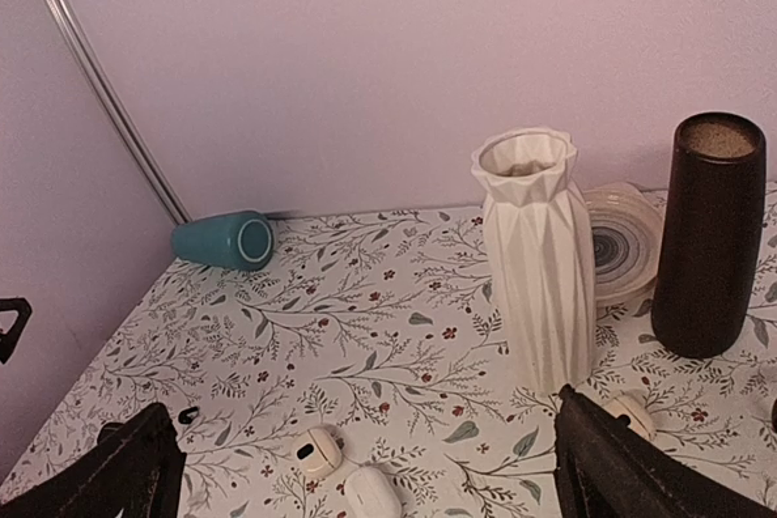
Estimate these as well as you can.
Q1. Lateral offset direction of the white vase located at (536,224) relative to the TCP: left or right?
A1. right

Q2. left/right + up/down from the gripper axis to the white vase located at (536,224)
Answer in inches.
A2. right by 4.3, then down by 1.4

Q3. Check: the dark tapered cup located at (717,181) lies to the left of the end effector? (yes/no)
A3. No

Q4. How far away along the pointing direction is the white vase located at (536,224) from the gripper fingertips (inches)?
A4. 6.6

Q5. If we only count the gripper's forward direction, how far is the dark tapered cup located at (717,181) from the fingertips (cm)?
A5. 15.1

